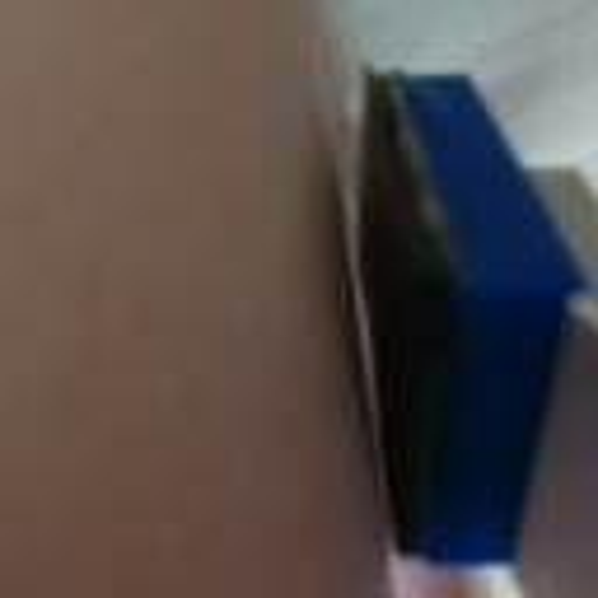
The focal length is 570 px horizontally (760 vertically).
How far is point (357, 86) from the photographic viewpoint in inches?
4.21

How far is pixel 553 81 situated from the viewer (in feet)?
0.357

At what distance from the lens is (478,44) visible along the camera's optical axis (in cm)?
10.5

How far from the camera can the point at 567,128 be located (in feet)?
0.371

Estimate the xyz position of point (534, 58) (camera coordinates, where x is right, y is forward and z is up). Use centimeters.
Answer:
(4.3, 10.7, 3.3)

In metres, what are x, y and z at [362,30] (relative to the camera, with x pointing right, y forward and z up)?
(0.011, 0.102, 0.035)

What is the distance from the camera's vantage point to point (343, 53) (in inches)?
4.10

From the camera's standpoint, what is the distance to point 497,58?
0.106 metres

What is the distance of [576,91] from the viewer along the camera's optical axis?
0.361 feet

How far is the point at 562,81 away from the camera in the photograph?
109 mm

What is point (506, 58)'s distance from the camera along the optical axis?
4.18 inches
